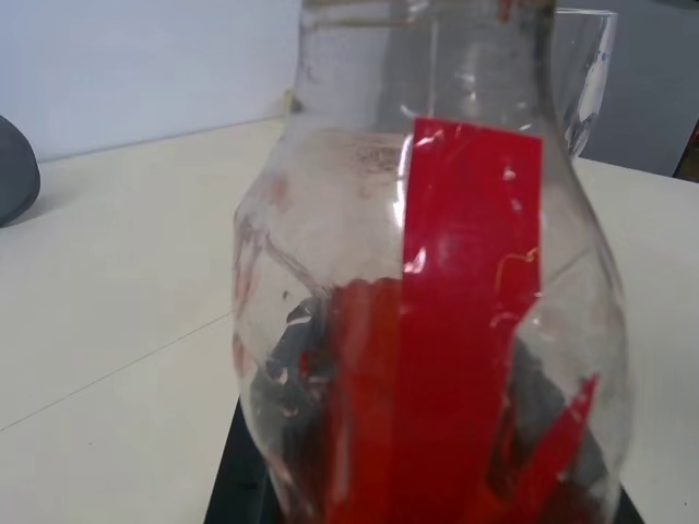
Query: Depth difference? point (97, 282) vs. point (44, 467). Report lengths in cm.
Result: 11.9 cm behind.
Query: Is point (16, 155) nearer the camera than point (101, 466) is? Write 1 for yes and 0 for no.
Result: 0
Query: At what distance from the camera does point (7, 368) appear, in cm?
Result: It's about 23.2 cm away.
Query: Camera-to-point (157, 469) range, in cm?
Result: Estimated at 18.7 cm.
Query: I want to know how far point (21, 377) is from the camera. Report lengths in cm.
Result: Depth: 22.7 cm.
